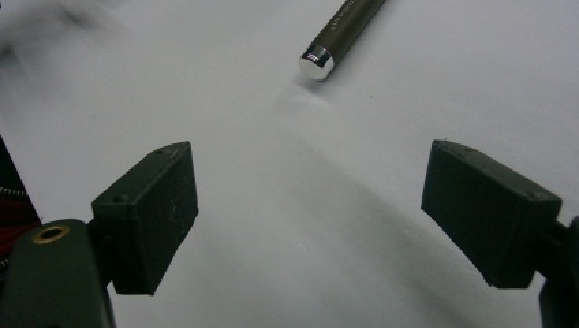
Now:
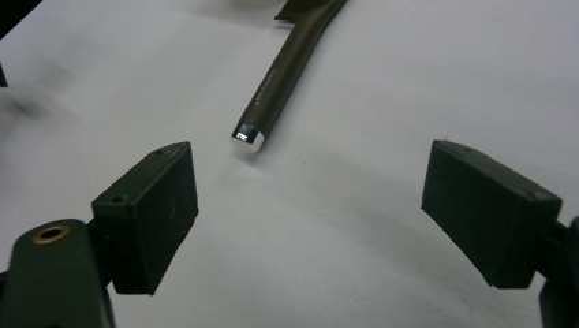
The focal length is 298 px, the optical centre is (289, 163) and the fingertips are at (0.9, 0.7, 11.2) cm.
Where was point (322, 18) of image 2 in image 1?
out of view
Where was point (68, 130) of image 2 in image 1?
[120, 43]
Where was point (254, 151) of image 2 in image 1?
[321, 77]
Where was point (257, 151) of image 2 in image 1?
[323, 78]
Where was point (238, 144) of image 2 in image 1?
[306, 66]
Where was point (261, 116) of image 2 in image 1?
[336, 40]
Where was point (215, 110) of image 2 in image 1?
[280, 36]
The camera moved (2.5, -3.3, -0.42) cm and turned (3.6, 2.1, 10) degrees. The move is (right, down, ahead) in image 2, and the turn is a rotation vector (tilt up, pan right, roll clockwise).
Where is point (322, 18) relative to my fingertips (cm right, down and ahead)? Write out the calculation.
Same point in image 1: out of view, so can't triangulate
Depth ≈ 20.9 cm
Right of the camera ≈ 2.4 cm
Down from the camera ≈ -10.3 cm
From the fingertips = (right, down, depth) − fingertips = (2.4, -10.3, 20.9) − (0.9, 0.7, 11.2) = (1.5, -11.0, 9.7) cm
Would closing now pinch that exact spot? no
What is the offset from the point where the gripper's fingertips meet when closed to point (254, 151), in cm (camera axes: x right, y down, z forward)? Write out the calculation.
Same point in image 1: (321, 77)
Lens distortion: small
Corrected for the turn = (321, 77) rotated by (-3.6, -2.1, -10) degrees = (296, 94)
Parallax in y = 94 − 151 = -57 px
Pixels from centre = 94 − 163 = -69 px
Depth = (focal length × move down − pixels from centre × move ahead) ÷ parallax = (298 × (-3.3) − (-69) × (-0.42)) ÷ (-57) = (-983.4 − 28.98) ÷ (-57) = -1012.38 ÷ (-57) = 17.8 cm
Right of the camera = (x − centre x) × depth ÷ focal length = (254 − 289) × 17.8 ÷ 298 = -2.1 cm
Down from the camera = (y − centre y) × depth ÷ focal length = (151 − 163) × 17.8 ÷ 298 = -0.7 cm
From the fingertips = (right, down, depth) − fingertips = (-2.1, -0.7, 17.8) − (0.9, 0.7, 11.2) = (-3.0, -1.4, 6.6) cm
Would closing now pinch that exact spot? no
